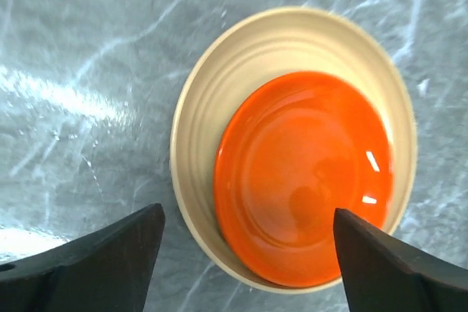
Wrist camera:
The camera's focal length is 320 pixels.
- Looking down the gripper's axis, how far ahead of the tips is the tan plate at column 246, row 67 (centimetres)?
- around 11 centimetres
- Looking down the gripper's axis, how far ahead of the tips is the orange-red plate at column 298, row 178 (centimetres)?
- around 7 centimetres
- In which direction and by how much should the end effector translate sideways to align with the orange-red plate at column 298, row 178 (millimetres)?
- 32 millimetres to the right
